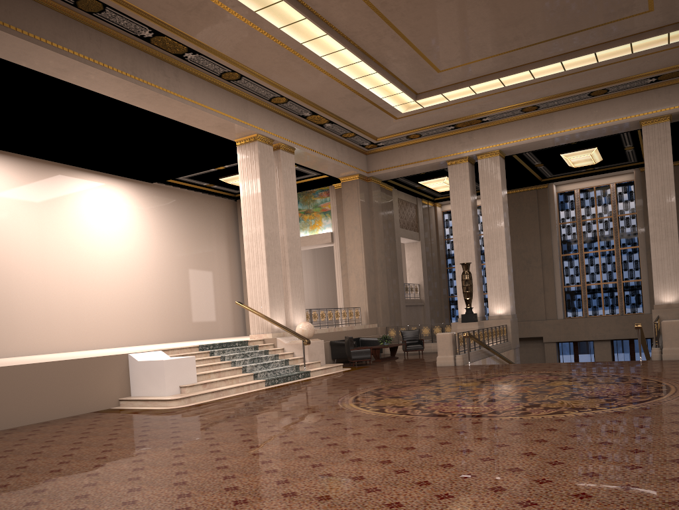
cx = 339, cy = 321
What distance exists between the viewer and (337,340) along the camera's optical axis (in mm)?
18288

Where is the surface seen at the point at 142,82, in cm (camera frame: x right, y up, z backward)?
(-403, 489, -1195)

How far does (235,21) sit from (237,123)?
10.7ft

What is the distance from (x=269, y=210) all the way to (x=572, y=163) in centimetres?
1183

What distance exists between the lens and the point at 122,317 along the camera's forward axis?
59.7 ft

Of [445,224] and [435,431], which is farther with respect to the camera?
[445,224]

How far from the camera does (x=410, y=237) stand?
24.3m

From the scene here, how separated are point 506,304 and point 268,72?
10.1 m

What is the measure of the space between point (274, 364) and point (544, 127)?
36.7 ft

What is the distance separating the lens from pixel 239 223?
23.1 meters

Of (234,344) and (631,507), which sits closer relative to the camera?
(631,507)

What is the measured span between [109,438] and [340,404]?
3.40 meters

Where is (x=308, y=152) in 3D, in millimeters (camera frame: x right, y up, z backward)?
(-937, 5044, -17384)

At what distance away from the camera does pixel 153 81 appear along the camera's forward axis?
40.1 feet

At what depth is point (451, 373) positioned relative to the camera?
1244cm

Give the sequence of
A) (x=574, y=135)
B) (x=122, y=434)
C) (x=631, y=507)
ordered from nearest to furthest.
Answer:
(x=631, y=507) < (x=122, y=434) < (x=574, y=135)

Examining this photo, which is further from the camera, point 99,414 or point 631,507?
point 99,414

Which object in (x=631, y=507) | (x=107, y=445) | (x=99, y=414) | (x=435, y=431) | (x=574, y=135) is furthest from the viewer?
(x=574, y=135)

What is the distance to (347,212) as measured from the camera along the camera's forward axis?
20.7m

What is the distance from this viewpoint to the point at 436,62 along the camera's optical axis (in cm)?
1436

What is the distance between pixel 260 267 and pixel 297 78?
15.7 feet

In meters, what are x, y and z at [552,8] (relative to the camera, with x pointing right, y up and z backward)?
(4.43, 6.52, -12.14)

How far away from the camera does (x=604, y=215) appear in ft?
78.5
